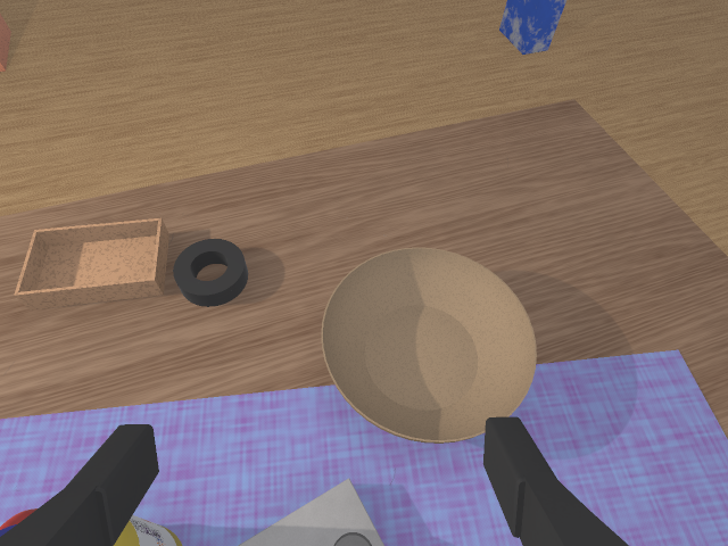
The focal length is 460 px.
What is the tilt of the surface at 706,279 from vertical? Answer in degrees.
90
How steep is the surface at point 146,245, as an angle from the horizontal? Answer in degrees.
0
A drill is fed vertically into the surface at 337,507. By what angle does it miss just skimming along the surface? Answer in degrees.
90
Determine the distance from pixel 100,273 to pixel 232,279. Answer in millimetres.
125
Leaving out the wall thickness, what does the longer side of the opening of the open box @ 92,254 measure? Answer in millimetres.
104
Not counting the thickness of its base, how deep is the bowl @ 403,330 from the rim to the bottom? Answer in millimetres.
39
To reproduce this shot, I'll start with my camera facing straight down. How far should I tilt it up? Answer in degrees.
35
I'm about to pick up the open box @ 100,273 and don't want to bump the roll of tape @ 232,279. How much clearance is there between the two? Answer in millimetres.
13
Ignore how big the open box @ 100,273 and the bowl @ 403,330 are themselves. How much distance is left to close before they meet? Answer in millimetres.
153
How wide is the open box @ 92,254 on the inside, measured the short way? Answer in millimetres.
64
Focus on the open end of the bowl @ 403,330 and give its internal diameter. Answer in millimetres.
156
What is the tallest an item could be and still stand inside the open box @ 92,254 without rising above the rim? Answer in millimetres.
21
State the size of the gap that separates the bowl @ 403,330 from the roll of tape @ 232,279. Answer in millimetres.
91
